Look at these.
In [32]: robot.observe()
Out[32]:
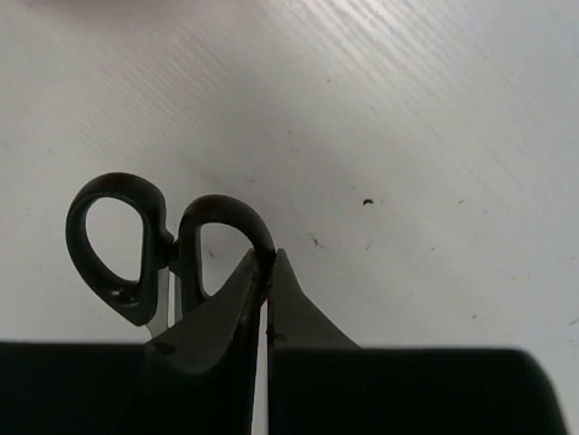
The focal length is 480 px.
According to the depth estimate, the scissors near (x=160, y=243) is 14.1 centimeters from the camera.
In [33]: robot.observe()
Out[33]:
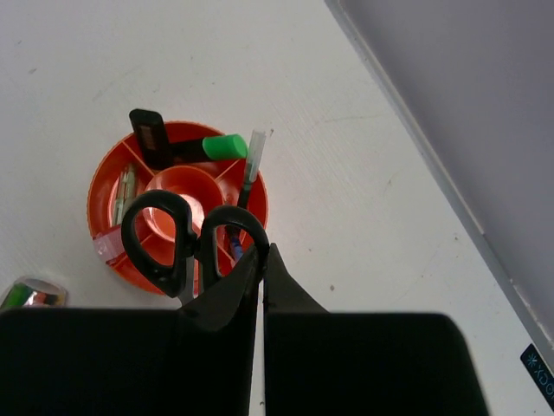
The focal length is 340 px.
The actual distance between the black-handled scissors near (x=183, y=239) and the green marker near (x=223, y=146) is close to 16.1 centimeters.
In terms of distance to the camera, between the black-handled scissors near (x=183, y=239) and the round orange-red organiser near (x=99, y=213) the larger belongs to the round orange-red organiser.
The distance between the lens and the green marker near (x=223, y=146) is 28.8 centimeters.
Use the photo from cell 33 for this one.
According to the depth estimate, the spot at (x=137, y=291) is 35.8 centimeters from the camera.
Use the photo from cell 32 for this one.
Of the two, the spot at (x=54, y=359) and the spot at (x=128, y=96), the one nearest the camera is the spot at (x=54, y=359).
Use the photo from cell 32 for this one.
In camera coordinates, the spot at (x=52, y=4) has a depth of 23.8 centimeters.
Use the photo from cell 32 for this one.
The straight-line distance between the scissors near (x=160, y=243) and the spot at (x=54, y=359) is 11.0 centimeters.
